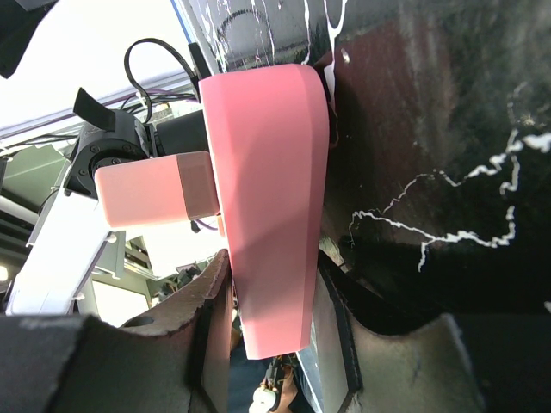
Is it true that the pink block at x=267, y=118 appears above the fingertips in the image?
yes
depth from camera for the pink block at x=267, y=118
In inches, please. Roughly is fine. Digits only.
3
